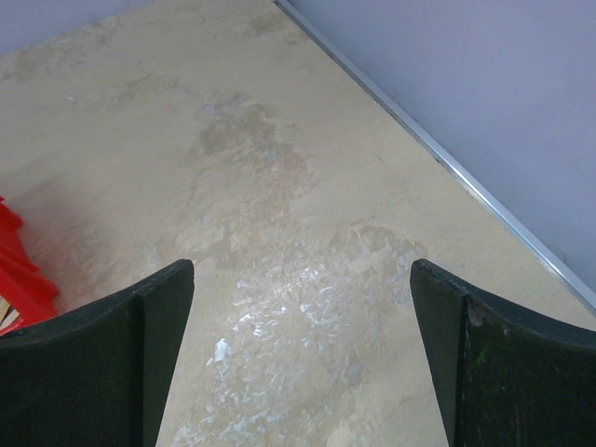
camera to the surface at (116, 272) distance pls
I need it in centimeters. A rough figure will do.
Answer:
30 centimeters
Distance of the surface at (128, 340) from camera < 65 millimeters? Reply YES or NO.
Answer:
NO
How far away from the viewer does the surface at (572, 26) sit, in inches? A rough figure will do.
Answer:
9 inches
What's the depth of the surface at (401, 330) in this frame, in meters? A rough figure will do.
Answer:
0.27 meters
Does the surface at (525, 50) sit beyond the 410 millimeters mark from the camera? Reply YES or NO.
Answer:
NO
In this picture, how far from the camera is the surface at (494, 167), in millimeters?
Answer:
341 millimeters
